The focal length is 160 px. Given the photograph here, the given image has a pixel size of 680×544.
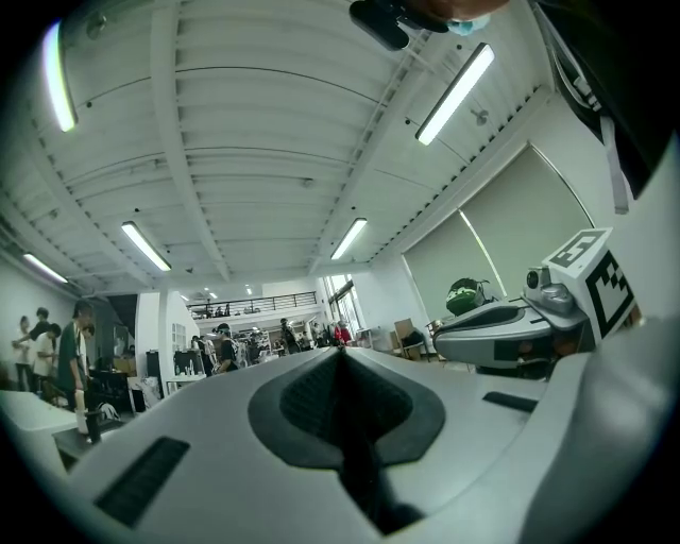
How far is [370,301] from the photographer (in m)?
5.130

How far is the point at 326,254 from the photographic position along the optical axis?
3.860 m

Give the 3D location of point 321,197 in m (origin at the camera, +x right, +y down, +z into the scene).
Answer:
(-0.290, -1.081, 2.214)

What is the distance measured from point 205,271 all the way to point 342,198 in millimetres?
3401

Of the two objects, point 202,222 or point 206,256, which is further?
point 206,256

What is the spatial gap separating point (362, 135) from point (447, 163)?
1.562 metres

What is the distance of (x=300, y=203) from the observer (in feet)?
7.256

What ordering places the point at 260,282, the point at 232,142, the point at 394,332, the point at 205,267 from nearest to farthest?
the point at 232,142, the point at 205,267, the point at 260,282, the point at 394,332

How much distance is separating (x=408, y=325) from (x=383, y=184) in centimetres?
356.6

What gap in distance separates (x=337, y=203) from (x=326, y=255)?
170.0cm

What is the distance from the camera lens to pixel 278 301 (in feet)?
16.275

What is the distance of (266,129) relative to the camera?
1161 mm

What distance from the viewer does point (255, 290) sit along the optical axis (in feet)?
15.658

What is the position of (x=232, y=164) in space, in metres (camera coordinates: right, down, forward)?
(-1.190, -1.167, 1.360)

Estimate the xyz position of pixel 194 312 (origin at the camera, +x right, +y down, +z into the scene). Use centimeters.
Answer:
(-517.4, 149.3, 442.1)

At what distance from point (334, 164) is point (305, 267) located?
2.867m

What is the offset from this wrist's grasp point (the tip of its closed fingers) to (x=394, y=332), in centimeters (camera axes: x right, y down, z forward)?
(157.1, 176.0, 433.5)

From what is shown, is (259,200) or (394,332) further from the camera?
(394,332)

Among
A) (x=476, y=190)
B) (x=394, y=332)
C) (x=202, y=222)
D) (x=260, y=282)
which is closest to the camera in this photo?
(x=202, y=222)

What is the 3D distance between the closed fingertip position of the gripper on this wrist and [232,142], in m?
2.012

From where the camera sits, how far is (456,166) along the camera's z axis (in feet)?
6.822

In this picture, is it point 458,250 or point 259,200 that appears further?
point 458,250

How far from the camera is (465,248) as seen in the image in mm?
2785

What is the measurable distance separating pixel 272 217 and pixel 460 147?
308.3cm

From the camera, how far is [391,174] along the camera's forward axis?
209.1 centimetres

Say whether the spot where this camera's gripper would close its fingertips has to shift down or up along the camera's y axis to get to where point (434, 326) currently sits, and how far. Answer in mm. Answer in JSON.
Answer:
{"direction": "down", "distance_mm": 1259}

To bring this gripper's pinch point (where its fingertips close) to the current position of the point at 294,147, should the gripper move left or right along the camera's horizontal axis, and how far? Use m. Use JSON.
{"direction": "left", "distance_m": 0.504}
